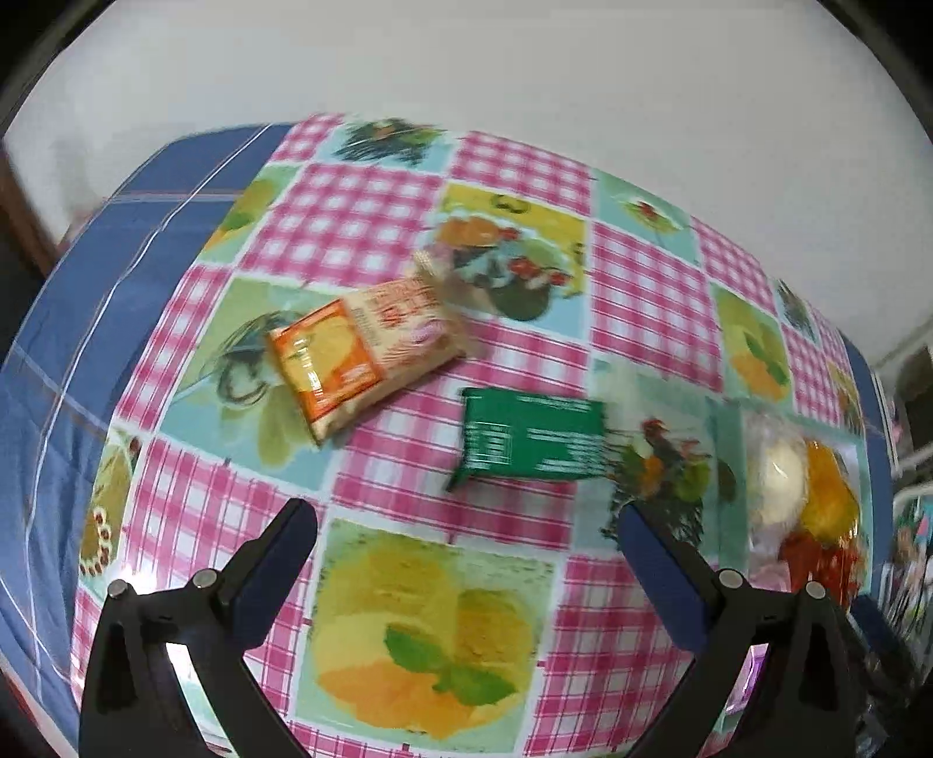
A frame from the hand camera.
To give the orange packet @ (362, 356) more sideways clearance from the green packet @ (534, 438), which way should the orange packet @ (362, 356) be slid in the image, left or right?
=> left
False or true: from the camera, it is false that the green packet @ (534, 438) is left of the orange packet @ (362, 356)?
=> true
